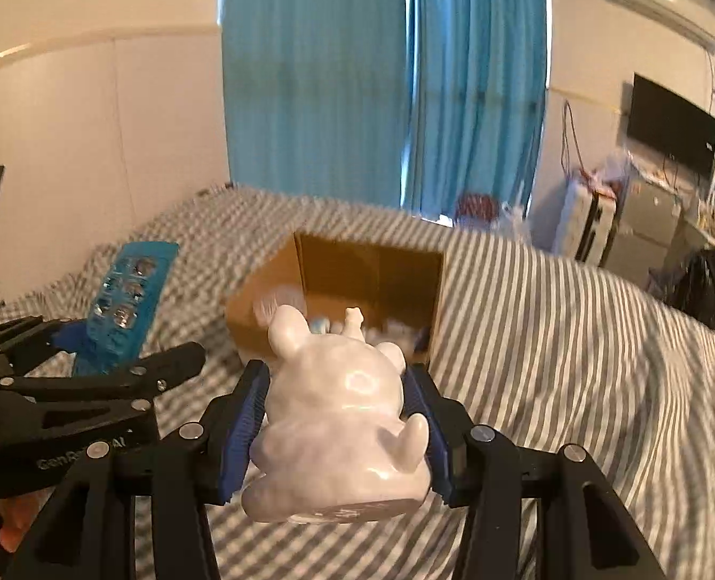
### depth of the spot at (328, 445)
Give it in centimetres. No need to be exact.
about 7 centimetres

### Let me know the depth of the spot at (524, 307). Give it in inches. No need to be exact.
about 19 inches

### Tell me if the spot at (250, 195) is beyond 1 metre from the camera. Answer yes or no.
no

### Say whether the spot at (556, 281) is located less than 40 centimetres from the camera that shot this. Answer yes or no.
no

